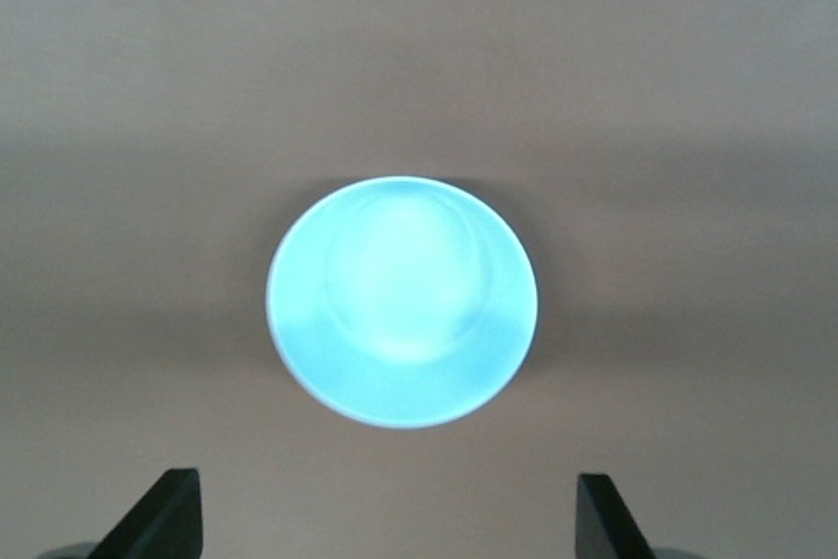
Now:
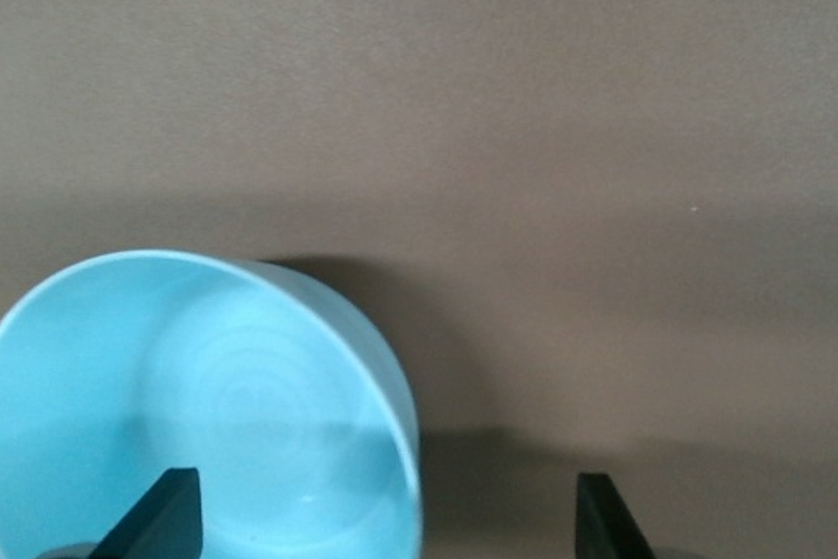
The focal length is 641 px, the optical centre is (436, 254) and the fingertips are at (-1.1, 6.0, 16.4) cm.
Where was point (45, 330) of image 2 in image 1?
[306, 234]
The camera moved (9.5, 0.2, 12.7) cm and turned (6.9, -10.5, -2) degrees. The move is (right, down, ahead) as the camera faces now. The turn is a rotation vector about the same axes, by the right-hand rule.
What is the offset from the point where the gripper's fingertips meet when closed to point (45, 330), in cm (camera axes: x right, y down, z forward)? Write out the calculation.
Match in image 1: (306, 234)
Lens distortion: small
Without the rotation = (306, 234) rotated by (-6.9, 10.5, 2) degrees = (425, 309)
Disparity in x = 425 - 45 = 380 px
Pixels from centre = 425 - 436 = -11 px
Depth = (focal length * move right - pixels from centre * move ahead) / disparity = (641 * 9.5 - (-11) * 12.7) / 380 = (6089.5 - (-139.7)) / 380 = 6229.2 / 380 = 16.4 cm
Right of the camera = (x - centre x) * depth / focal length = (45 - 436) * 16.4 / 641 = -10.0 cm
Down from the camera = (y - centre y) * depth / focal length = (330 - 254) * 16.4 / 641 = 1.9 cm
From the fingertips = (right, down, depth) - fingertips = (-10.0, 1.9, 16.4) - (-1.1, 6.0, 16.4) = (-8.9, -4.1, 0.0) cm
Between the fingers? no
